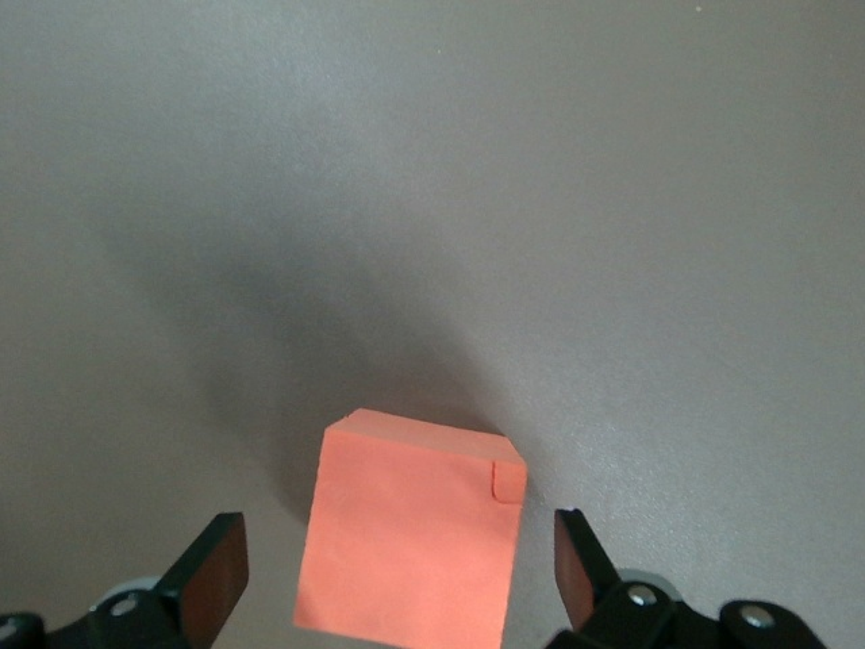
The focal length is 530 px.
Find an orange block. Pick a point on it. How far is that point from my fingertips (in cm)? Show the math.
Where the fingertips would meet: pixel (401, 517), depth ~ 16.4 cm
Orange block: pixel (407, 567), depth ~ 15.3 cm
Forward = object depth - fingertip depth = 15.3 - 16.4 = -1.1 cm
Right of the fingertips ~ 0.3 cm
Down from the fingertips ~ 1.1 cm
Straight-line distance = sqrt(forward**2 + right**2 + down**2) = sqrt((-1.1)**2 + 0.3**2 + 1.1**2) = 1.6 cm
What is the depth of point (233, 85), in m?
0.221
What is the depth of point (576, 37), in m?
0.217
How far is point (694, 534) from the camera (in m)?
0.205
